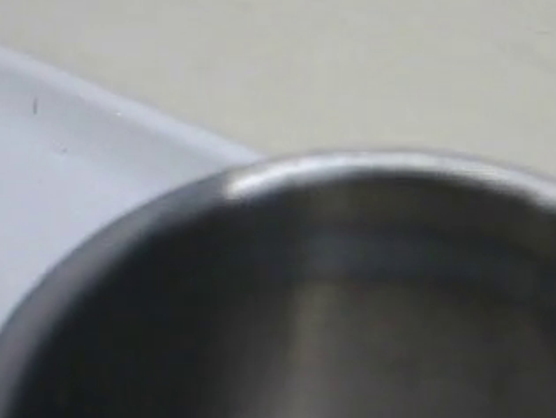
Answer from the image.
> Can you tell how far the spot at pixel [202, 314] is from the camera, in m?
0.10 m
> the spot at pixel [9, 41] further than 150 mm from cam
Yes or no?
yes
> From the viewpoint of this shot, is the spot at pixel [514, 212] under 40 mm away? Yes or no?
no
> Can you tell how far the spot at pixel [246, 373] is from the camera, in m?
0.11 m
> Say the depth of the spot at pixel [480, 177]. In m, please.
0.09 m
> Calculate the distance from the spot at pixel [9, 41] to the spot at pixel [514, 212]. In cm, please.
23 cm
